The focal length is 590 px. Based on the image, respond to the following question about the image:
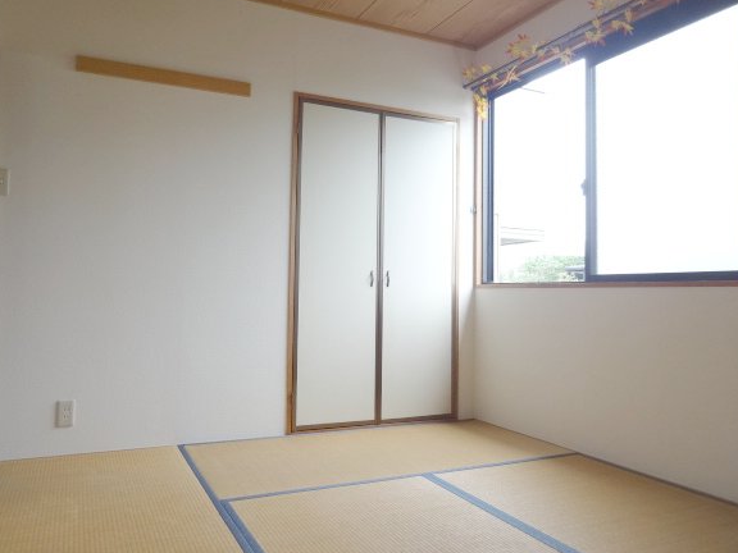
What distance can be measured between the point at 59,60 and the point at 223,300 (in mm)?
1407

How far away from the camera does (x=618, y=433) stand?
2789mm

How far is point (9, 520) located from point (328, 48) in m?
2.77

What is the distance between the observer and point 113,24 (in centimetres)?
292

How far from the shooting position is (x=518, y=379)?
3437 millimetres

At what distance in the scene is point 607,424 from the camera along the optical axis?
2.85 m

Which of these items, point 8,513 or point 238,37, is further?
point 238,37

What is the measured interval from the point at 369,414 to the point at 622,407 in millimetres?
1381

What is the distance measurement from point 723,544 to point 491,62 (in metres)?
2.89

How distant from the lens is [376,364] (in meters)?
3.50

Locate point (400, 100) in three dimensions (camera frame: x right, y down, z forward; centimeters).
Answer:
(19, -108, 361)

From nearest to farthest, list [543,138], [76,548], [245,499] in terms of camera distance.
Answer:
[76,548] < [245,499] < [543,138]

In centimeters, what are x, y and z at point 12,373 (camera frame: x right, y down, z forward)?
(-164, 44, 270)

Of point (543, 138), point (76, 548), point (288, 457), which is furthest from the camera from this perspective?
point (543, 138)

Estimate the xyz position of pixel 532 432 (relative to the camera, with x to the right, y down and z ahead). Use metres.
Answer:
(0.91, 0.86, 3.31)

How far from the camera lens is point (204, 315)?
10.1 ft

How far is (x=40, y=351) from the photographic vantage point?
9.03ft

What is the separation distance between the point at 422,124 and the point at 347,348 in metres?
1.46

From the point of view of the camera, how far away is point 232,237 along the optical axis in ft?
10.3

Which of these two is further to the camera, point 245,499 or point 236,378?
point 236,378

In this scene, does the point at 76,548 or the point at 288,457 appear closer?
the point at 76,548

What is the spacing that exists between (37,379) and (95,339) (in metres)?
0.30

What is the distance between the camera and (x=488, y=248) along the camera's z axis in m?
3.83
